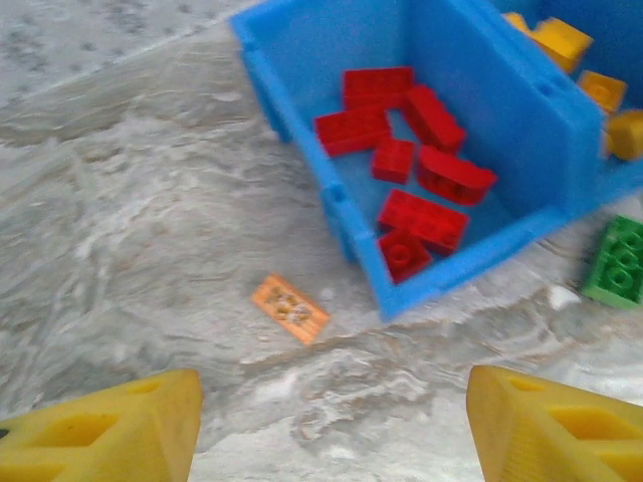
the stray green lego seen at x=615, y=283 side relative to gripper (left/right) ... right
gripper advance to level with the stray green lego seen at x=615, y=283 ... 7 inches
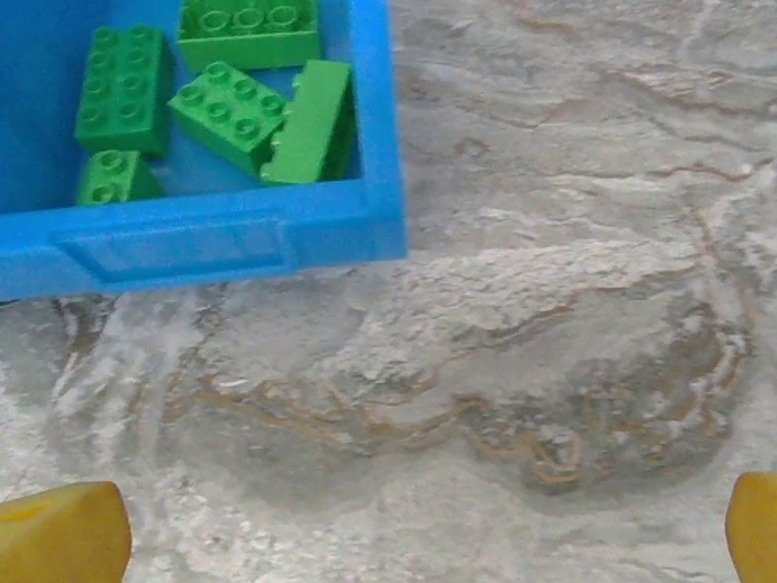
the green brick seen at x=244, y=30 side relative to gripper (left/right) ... left
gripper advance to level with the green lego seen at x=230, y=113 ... 8 inches
